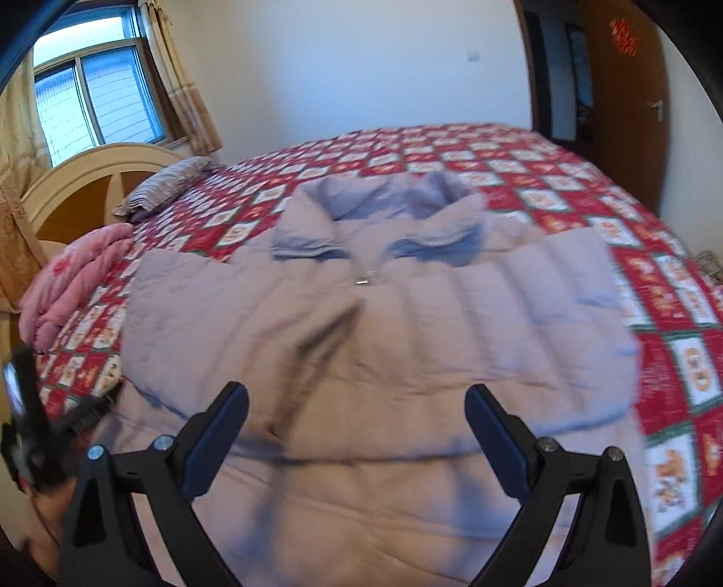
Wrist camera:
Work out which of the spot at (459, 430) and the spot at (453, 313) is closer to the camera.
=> spot at (459, 430)
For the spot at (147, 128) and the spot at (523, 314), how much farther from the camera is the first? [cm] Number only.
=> 104.3
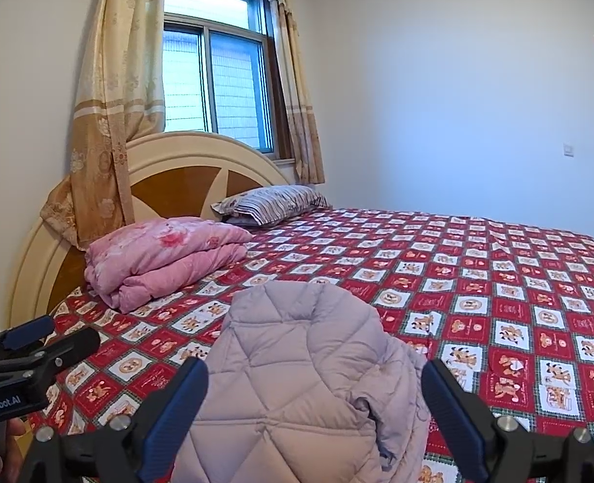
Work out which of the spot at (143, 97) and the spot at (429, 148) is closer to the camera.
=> spot at (143, 97)
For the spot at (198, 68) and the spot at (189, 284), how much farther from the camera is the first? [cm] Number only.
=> 68.1
